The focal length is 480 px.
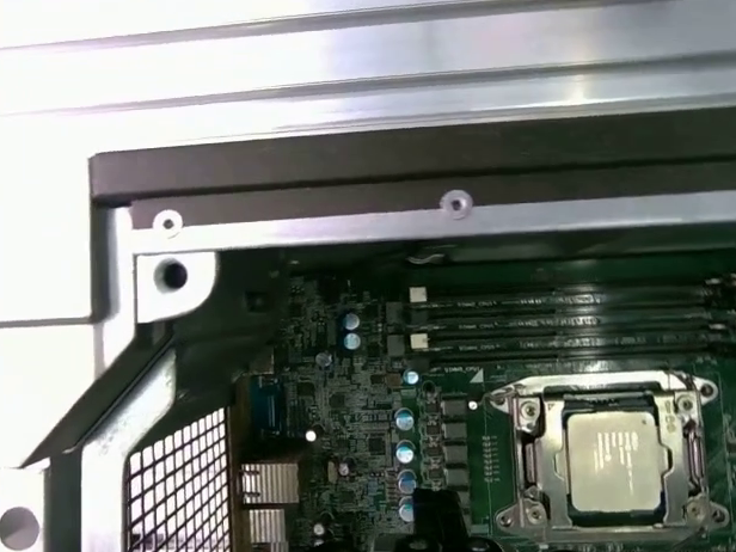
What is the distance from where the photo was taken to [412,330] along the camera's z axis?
0.726 ft

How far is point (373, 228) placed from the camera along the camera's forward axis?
0.081 m

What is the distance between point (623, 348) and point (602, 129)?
16.9cm

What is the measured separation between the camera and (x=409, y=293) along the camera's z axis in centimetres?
22.3

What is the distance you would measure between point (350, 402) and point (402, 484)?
0.044 metres

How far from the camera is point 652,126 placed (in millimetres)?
77

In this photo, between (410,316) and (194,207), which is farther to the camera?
(410,316)

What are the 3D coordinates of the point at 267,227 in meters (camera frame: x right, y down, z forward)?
(-0.017, -0.008, 0.082)

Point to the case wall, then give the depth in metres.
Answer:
(343, 172), 0.081 metres

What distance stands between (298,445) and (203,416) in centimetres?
5.9

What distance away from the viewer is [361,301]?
0.747ft

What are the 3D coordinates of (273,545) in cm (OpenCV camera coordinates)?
(-4.2, 11.8, 20.5)

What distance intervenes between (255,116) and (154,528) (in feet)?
0.691

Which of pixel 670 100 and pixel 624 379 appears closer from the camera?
pixel 624 379

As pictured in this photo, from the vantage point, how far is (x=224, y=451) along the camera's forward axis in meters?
0.191

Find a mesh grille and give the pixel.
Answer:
[177, 495]

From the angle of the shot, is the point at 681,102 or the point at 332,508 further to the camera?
the point at 681,102

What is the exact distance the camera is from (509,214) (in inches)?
3.11

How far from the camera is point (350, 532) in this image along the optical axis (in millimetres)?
219

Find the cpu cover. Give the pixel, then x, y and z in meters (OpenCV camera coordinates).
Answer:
[537,454], at (0.076, 0.080, 0.211)
